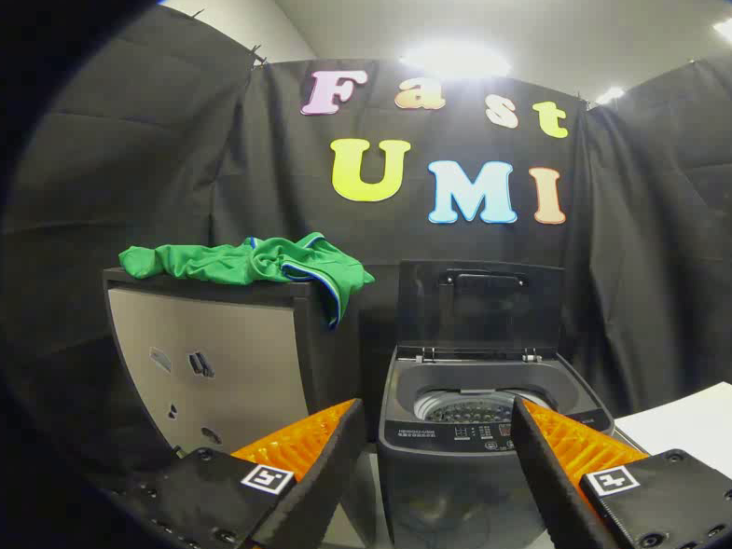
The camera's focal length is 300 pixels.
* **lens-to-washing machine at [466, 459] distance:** 30 cm
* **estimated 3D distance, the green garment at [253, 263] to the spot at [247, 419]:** 23 cm
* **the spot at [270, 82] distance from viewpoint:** 107 cm
